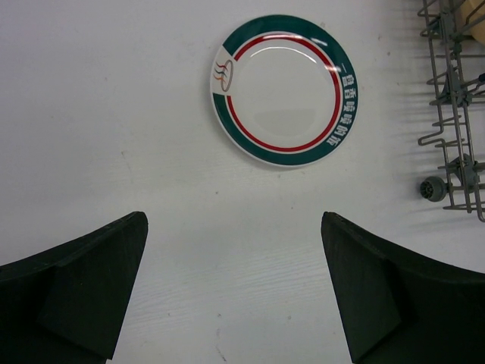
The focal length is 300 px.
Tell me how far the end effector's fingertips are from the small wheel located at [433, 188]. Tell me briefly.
Around 35.6 centimeters to the small wheel located at [433, 188].
